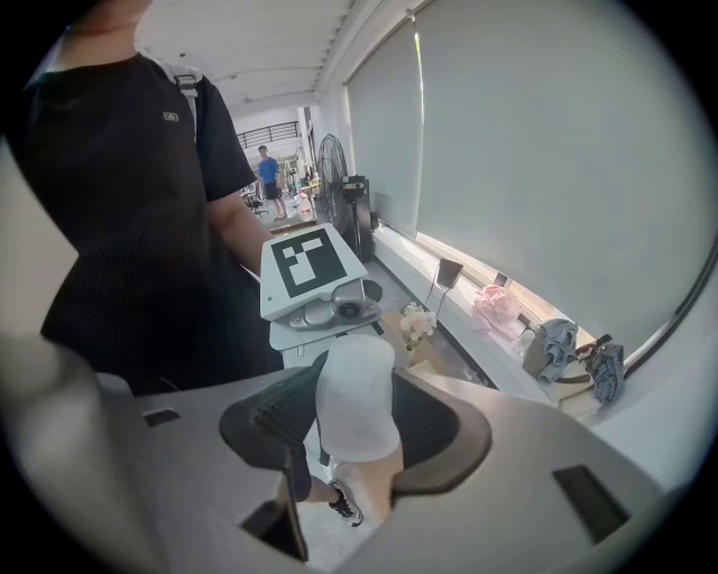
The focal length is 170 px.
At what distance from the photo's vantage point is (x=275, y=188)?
3.45 m

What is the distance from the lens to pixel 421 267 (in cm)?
142.8

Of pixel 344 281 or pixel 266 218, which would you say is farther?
pixel 266 218

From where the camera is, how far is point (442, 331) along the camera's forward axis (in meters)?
1.28

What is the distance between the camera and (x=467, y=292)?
1122mm

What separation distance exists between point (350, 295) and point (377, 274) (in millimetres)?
1990

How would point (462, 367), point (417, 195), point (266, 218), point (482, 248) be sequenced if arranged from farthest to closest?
point (266, 218), point (417, 195), point (462, 367), point (482, 248)

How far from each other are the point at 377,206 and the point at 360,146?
3.080 feet

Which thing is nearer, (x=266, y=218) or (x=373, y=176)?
(x=373, y=176)

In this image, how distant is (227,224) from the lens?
0.24 m

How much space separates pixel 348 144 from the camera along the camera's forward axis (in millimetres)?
2285

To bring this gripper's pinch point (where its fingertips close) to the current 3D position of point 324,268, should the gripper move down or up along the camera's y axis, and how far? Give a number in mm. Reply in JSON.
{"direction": "up", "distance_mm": 67}

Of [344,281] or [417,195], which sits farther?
[417,195]

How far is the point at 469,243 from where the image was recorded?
1.03 meters

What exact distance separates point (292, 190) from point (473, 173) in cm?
451.2

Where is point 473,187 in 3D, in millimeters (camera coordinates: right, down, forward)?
(721, -608, 848)

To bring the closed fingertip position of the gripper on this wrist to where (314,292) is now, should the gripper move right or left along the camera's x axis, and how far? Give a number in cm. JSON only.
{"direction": "left", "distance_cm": 2.7}

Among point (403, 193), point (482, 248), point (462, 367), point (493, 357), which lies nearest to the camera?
point (493, 357)

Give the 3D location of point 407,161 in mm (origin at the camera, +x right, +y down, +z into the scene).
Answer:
(452, -1124, 1311)

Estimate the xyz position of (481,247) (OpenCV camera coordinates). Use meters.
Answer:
(0.809, -0.249, 0.951)

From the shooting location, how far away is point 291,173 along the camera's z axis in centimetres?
401.5

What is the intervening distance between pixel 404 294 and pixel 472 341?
878mm

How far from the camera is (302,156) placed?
4.10 m

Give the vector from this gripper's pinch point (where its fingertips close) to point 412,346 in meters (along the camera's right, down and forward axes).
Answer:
(0.219, 0.190, 0.519)

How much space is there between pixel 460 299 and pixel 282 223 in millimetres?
3936

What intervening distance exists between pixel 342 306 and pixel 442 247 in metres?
1.56

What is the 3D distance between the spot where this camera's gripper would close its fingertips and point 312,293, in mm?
60
